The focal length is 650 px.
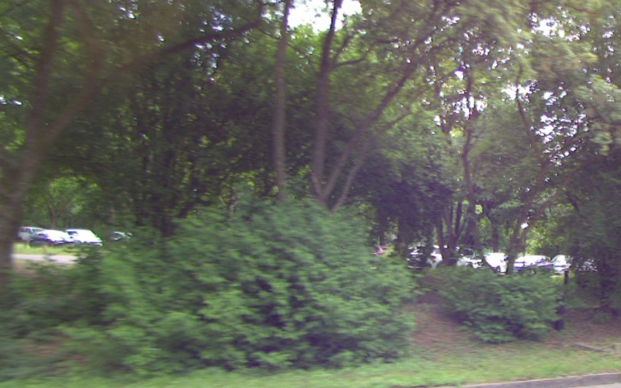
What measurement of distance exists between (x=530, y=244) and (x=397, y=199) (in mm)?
47549

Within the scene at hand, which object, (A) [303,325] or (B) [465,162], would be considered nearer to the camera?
(A) [303,325]

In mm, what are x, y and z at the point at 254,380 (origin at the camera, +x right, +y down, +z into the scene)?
(-668, 2155, 7894)

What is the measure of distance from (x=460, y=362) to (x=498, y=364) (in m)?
0.60

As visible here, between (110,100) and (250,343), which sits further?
(110,100)

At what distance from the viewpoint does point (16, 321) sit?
396 inches

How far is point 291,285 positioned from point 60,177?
1026 cm

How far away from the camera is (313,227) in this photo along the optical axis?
34.9 ft

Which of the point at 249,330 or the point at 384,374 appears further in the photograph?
the point at 249,330

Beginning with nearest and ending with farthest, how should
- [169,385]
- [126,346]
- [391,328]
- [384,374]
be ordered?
[169,385], [384,374], [126,346], [391,328]

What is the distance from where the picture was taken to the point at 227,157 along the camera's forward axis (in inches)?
709

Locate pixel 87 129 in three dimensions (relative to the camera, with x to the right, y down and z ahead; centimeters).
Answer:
(-547, -147, 1802)

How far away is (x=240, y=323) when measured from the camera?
934 centimetres

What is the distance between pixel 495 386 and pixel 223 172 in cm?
1195

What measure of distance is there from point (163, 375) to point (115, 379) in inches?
24.2

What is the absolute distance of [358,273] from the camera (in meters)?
10.4

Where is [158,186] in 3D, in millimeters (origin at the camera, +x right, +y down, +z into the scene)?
(-3411, -117, 16065)

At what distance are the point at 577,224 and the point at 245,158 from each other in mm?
8772

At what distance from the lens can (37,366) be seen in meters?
9.07

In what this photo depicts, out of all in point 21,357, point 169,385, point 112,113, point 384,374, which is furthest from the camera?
point 112,113

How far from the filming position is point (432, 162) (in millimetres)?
19701

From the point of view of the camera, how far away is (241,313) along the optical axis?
32.3ft

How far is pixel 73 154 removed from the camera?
16.7 m
